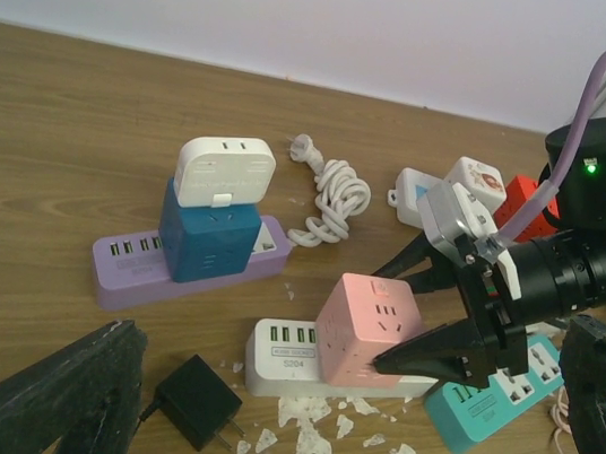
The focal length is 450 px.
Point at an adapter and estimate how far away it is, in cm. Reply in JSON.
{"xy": [222, 172], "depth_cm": 30.3}
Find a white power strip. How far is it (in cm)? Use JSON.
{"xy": [283, 355], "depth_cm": 33.2}
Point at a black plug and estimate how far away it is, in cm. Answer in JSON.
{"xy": [195, 398], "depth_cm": 29.2}
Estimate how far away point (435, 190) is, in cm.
28.3
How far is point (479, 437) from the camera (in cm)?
34.4
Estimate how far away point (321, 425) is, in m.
0.336
